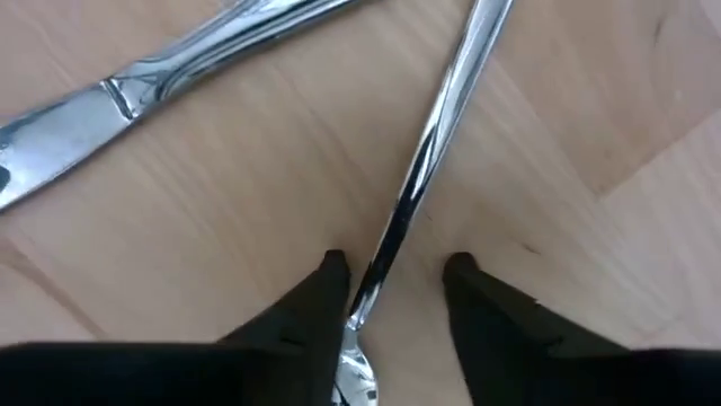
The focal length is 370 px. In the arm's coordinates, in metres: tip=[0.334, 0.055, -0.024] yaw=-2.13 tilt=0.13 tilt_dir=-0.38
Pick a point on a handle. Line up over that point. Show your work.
Handle: pixel (376, 277)
Spot straight below the gripper: (397, 266)
Offset right in the image ≈ -0.006 m
Offset up in the image ≈ 0.004 m
Image right, in the arm's axes = (cos(yaw), sin(yaw)) = (cos(-2.13), sin(-2.13)) = (-0.531, -0.848)
Image up, in the arm's axes = (-sin(yaw), cos(yaw)) = (0.848, -0.531)
Move = offset right × image right + offset up × image up = -0.006 × (-0.531, -0.848) + 0.004 × (0.848, -0.531) = (0.007, 0.003) m
Target = tip + move = (0.334, 0.055) + (0.007, 0.003) = (0.341, 0.058) m
Length of the move = √(0.007² + 0.003²) = 0.008 m
Lined up before the move (within 0.02 m)? 0.008 < 0.02, so yes
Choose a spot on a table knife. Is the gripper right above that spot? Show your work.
Table knife: pixel (113, 96)
Spot straight below the gripper: (397, 266)
Offset right in the image ≈ -0.067 m
Offset up in the image ≈ 0.047 m
Image right, in the arm's axes = (cos(yaw), sin(yaw)) = (cos(-2.13), sin(-2.13)) = (-0.531, -0.848)
Image up, in the arm's axes = (-sin(yaw), cos(yaw)) = (0.848, -0.531)
Move = offset right × image right + offset up × image up = -0.067 × (-0.531, -0.848) + 0.047 × (0.848, -0.531) = (0.075, 0.032) m
Target = tip + move = (0.334, 0.055) + (0.075, 0.032) = (0.409, 0.087) m
Length of the move = √(0.075² + 0.032²) = 0.082 m
Lined up (within 0.02 m)? 0.082 ≥ 0.02, so no
